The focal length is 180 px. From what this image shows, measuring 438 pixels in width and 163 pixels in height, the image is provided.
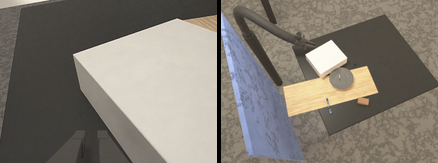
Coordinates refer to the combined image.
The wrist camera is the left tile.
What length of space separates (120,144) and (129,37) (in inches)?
5.92

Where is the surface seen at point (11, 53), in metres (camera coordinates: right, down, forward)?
(-1.254, -0.352, 2.239)

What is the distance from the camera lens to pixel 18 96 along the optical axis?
277 millimetres

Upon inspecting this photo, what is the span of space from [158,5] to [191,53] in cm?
40.3

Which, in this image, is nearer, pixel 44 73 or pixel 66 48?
pixel 44 73

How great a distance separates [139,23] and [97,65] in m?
0.295

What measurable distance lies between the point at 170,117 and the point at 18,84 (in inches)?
10.19

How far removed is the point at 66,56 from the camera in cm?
36.1

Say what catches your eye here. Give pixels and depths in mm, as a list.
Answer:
- box (171, 93): 167 mm

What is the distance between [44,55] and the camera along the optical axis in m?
0.368

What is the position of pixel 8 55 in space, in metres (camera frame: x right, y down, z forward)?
(-1.271, -0.325, 2.208)

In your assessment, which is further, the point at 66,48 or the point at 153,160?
the point at 66,48

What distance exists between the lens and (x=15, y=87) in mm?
295

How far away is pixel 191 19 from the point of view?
1.493ft

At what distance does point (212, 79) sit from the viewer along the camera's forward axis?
0.585 feet

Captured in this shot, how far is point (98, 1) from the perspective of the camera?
2.121 feet

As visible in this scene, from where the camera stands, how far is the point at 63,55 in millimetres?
364
